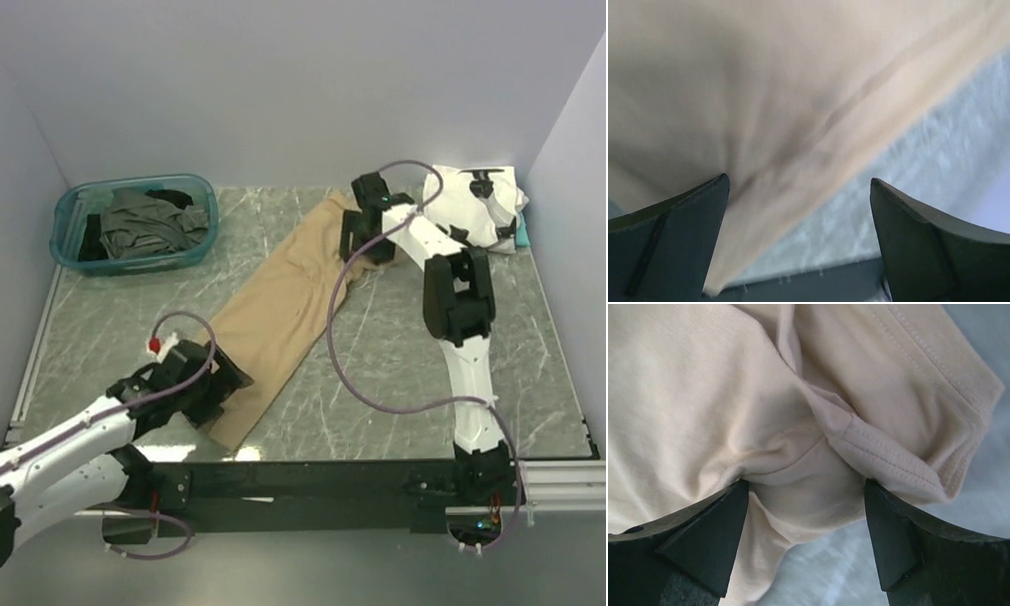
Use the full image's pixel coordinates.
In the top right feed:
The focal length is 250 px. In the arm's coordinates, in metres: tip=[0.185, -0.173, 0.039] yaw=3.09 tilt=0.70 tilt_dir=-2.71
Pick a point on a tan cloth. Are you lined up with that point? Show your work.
Tan cloth: at (765, 82)
Spot straight below the gripper: (772, 157)
Error right in the image ~ -0.001 m
Error up in the image ~ 0.053 m
Image right, in the arm's axes = (cos(yaw), sin(yaw)) = (cos(3.09), sin(3.09)) = (-0.999, 0.052)
Image up, in the arm's axes = (-sin(yaw), cos(yaw)) = (-0.052, -0.999)
Move = error right * image right + error up * image up = -0.001 * (-0.999, 0.052) + 0.053 * (-0.052, -0.999) = (-0.002, -0.053) m
Target = tip + move = (0.185, -0.173) + (-0.002, -0.053) = (0.183, -0.226) m
Distance to move = sqrt((-0.002)**2 + (-0.053)**2) = 0.053 m
Lined up (within 0.02 m)? 0.053 >= 0.02, so no
